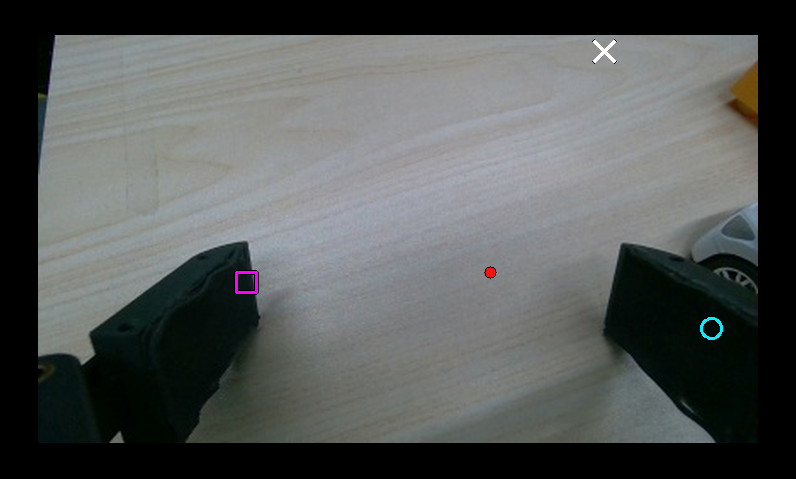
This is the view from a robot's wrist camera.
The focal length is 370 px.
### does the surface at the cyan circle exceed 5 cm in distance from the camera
yep

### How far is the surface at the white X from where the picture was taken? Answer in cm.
about 14.4 cm

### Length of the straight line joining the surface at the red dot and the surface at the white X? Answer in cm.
about 10.8 cm

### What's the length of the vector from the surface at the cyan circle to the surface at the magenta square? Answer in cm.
about 8.8 cm

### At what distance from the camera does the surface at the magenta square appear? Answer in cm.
about 8.1 cm

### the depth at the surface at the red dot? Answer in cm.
about 10.2 cm

